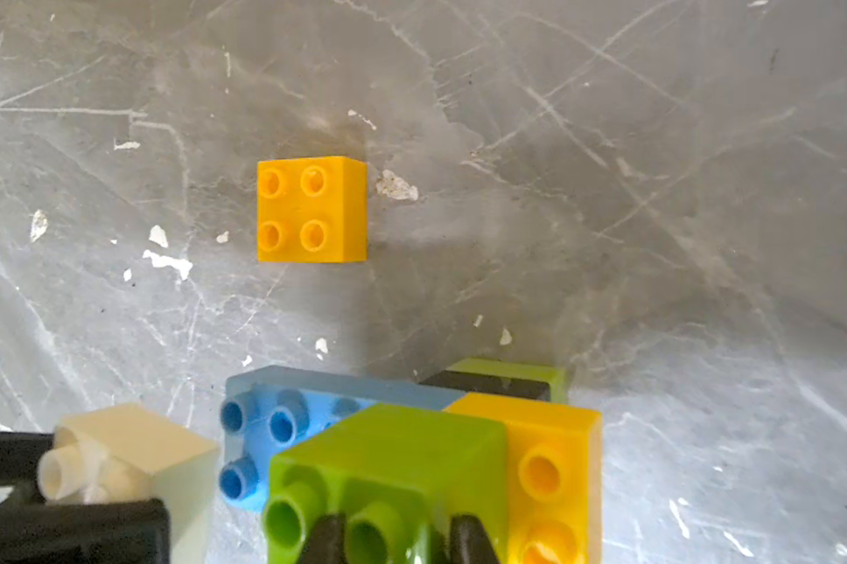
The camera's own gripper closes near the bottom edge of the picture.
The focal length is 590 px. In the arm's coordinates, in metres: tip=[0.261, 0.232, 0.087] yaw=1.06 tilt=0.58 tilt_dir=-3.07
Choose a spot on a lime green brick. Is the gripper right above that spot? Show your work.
Lime green brick: at (400, 465)
Where the gripper would land: (394, 544)
Error right in the picture ≈ 0.002 m
Error up in the picture ≈ 0.014 m
Picture right, in the arm's axes = (cos(yaw), sin(yaw)) = (cos(1.06), sin(1.06)) = (0.489, 0.872)
Picture up, in the arm's axes = (-sin(yaw), cos(yaw)) = (-0.872, 0.489)
Move = error right * picture right + error up * picture up = 0.002 * (0.489, 0.872) + 0.014 * (-0.872, 0.489) = (-0.011, 0.009) m
Target = tip + move = (0.261, 0.232) + (-0.011, 0.009) = (0.250, 0.241) m
Distance to move = sqrt((-0.011)^2 + 0.009^2) = 0.014 m
Lined up (within 0.02 m)? 0.014 < 0.02, so yes
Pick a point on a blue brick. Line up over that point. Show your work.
Blue brick: at (283, 403)
Where the gripper would land: (394, 544)
Error right in the picture ≈ -0.038 m
Error up in the picture ≈ 0.010 m
Picture right, in the arm's axes = (cos(yaw), sin(yaw)) = (cos(1.06), sin(1.06)) = (0.489, 0.872)
Picture up, in the arm's axes = (-sin(yaw), cos(yaw)) = (-0.872, 0.489)
Move = error right * picture right + error up * picture up = -0.038 * (0.489, 0.872) + 0.010 * (-0.872, 0.489) = (-0.027, -0.028) m
Target = tip + move = (0.261, 0.232) + (-0.027, -0.028) = (0.234, 0.204) m
Distance to move = sqrt((-0.027)^2 + (-0.028)^2) = 0.039 m
Lined up to begin with (within 0.02 m)? 0.039 >= 0.02, so no
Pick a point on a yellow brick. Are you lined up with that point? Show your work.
Yellow brick: at (312, 192)
Where the gripper would land: (394, 544)
Error right in the picture ≈ -0.049 m
Error up in the picture ≈ 0.056 m
Picture right, in the arm's axes = (cos(yaw), sin(yaw)) = (cos(1.06), sin(1.06)) = (0.489, 0.872)
Picture up, in the arm's axes = (-sin(yaw), cos(yaw)) = (-0.872, 0.489)
Move = error right * picture right + error up * picture up = -0.049 * (0.489, 0.872) + 0.056 * (-0.872, 0.489) = (-0.073, -0.015) m
Target = tip + move = (0.261, 0.232) + (-0.073, -0.015) = (0.188, 0.217) m
Distance to move = sqrt((-0.073)^2 + (-0.015)^2) = 0.075 m
Lined up (within 0.02 m)? 0.075 >= 0.02, so no
